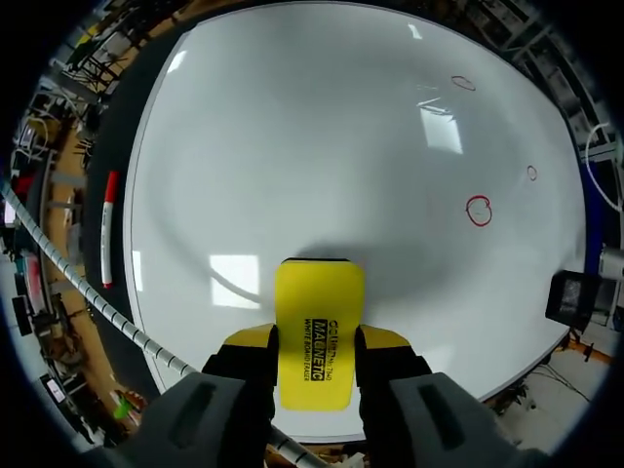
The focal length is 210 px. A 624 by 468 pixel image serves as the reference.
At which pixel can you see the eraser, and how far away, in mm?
(320,326), 98 mm

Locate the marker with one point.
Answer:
[106,229]

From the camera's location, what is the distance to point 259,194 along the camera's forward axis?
0.483 feet

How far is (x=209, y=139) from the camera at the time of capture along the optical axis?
0.146 meters

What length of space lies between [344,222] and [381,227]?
0.028 meters

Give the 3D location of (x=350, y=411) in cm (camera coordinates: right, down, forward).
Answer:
(3.4, 17.7, 15.3)

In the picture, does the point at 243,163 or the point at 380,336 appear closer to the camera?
the point at 380,336

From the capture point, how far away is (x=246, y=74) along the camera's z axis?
0.144 metres

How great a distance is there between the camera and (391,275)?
0.149 metres

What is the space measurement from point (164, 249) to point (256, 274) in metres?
0.095

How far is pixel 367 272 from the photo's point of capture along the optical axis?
5.86 inches

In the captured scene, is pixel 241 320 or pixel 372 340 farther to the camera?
pixel 241 320

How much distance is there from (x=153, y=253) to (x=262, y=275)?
0.376 ft

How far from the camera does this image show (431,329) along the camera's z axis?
15.0 cm

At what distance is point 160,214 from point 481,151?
31.9cm

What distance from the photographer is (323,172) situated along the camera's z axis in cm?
14.7

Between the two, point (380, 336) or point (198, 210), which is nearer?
point (380, 336)

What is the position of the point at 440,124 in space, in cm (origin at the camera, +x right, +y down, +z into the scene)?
(11.6, -10.7, 14.6)

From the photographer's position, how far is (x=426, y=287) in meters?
0.149
